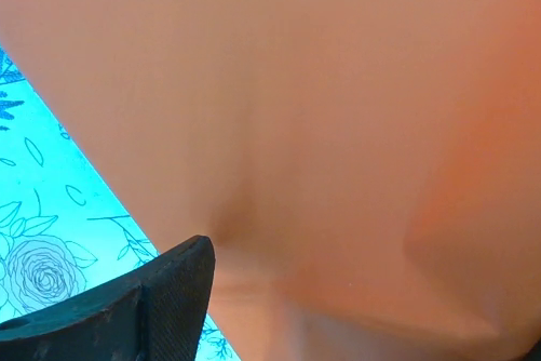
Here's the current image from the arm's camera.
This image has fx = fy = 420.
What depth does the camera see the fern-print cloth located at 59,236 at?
About 18.2 cm from the camera.
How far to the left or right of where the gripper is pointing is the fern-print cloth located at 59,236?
Should be 11.6 cm left.
